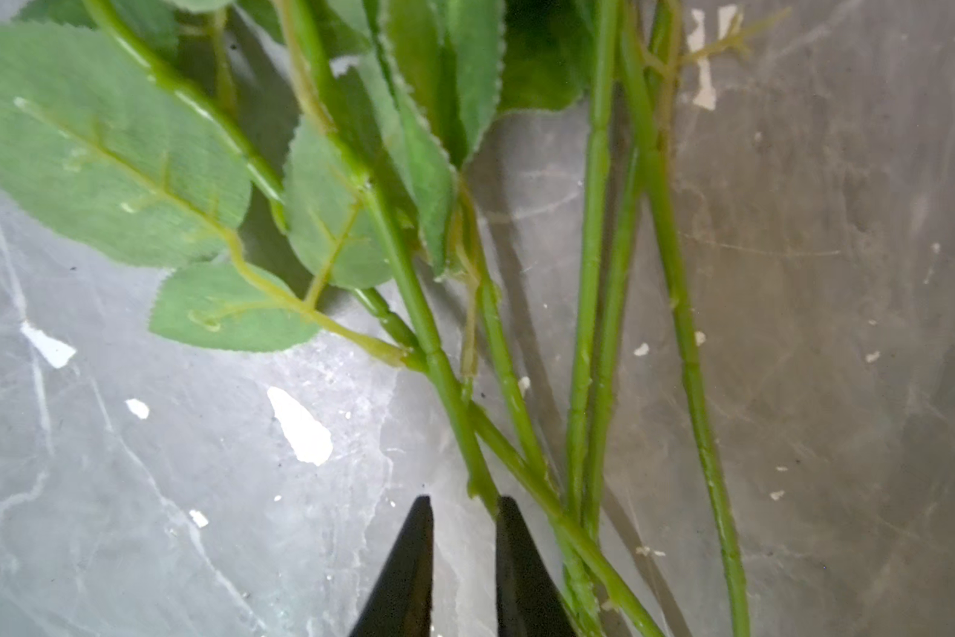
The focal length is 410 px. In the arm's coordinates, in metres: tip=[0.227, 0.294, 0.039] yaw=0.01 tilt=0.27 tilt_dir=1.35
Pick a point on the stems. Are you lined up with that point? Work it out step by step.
Stems: pixel (588, 297)
Spot straight below the gripper: (455, 458)
Offset right in the picture ~ 0.038 m
Offset up in the picture ~ 0.043 m
Picture right, in the arm's axes = (cos(yaw), sin(yaw)) = (cos(0.01), sin(0.01)) = (1.000, 0.010)
Picture up, in the arm's axes = (-sin(yaw), cos(yaw)) = (-0.010, 1.000)
Move = offset right * picture right + offset up * picture up = 0.038 * (1.000, 0.010) + 0.043 * (-0.010, 1.000) = (0.038, 0.043) m
Target = tip + move = (0.227, 0.294) + (0.038, 0.043) = (0.265, 0.337) m
Distance to move = sqrt(0.038**2 + 0.043**2) = 0.057 m
Lined up (within 0.02 m)? 0.057 >= 0.02, so no
